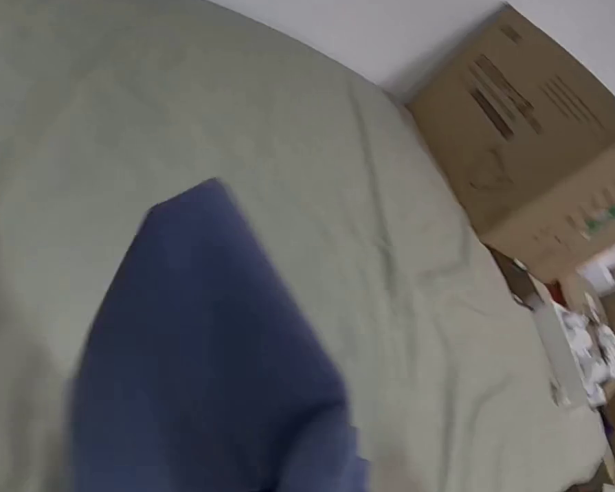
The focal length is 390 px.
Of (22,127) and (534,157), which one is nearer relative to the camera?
(22,127)

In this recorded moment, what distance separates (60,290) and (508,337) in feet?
2.46

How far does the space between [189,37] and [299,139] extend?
30.2 cm

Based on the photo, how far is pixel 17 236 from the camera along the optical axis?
262mm

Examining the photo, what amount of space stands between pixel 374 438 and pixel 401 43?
3.661 ft

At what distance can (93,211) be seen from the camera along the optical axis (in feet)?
1.05

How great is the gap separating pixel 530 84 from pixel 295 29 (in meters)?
0.63

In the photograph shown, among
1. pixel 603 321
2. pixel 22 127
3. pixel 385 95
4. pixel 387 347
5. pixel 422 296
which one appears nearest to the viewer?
pixel 22 127

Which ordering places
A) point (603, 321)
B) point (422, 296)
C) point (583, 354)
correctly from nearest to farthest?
1. point (422, 296)
2. point (583, 354)
3. point (603, 321)

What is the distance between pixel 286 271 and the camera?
1.367 ft

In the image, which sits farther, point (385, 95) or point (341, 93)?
point (385, 95)

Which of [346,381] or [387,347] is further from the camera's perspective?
[387,347]

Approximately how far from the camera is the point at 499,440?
0.49 metres

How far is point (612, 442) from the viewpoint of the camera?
115.6 centimetres

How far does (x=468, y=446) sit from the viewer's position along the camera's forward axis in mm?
434

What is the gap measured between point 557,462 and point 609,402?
3.604 ft

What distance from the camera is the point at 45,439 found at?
190 millimetres

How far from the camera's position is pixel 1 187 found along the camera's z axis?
0.28m

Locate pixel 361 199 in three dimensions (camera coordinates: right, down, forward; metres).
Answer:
(0.084, -0.075, 0.619)

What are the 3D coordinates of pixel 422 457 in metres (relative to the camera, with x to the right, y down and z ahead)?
(0.132, 0.227, 0.375)

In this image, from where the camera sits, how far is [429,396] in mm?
438

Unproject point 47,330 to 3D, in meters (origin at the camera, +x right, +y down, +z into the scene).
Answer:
(-0.186, 0.052, 0.235)

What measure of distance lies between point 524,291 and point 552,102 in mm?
492
